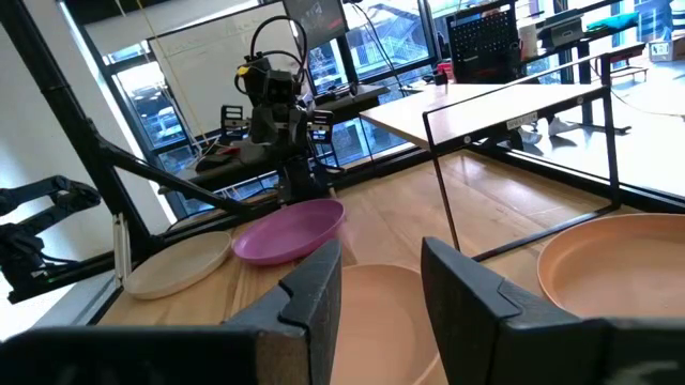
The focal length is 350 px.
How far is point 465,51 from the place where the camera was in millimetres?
2054

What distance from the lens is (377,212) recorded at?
600 millimetres

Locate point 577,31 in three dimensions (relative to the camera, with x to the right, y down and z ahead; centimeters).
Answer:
(164.2, -116.3, 246.0)

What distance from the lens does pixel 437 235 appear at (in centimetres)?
47.3

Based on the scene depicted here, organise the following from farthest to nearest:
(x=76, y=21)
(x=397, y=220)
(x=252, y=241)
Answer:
(x=76, y=21) > (x=252, y=241) > (x=397, y=220)

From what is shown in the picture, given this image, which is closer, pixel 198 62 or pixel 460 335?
pixel 460 335

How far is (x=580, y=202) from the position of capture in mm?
442

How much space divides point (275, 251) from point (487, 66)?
1998 millimetres

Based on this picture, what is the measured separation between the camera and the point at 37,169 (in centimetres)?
231.4

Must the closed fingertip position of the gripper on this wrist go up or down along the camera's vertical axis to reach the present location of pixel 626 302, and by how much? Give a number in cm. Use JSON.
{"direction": "down", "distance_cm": 7.3}

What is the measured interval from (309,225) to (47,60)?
1.784ft

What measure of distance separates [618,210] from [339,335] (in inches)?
13.89

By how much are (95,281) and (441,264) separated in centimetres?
85.5

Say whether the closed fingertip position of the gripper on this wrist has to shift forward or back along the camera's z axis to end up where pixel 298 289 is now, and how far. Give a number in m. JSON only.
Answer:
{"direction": "back", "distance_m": 0.039}

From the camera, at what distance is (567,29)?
2419 millimetres

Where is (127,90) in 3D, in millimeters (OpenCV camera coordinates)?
(-1751, -821, 2727)

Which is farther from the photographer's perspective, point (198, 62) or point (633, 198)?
point (198, 62)

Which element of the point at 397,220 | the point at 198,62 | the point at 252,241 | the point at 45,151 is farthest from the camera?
the point at 45,151

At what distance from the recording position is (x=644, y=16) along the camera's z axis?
2892mm

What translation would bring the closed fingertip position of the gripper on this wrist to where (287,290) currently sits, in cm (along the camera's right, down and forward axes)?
(-2.3, 0.1, -4.0)

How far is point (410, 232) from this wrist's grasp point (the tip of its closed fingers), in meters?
0.404

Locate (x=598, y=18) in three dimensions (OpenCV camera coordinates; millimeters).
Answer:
(2045, -1431, 2803)

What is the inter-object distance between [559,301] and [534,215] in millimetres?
165

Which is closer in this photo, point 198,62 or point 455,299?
point 455,299

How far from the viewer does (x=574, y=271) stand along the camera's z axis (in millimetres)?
337

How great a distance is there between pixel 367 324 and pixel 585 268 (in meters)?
0.221

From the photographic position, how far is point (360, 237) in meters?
0.535
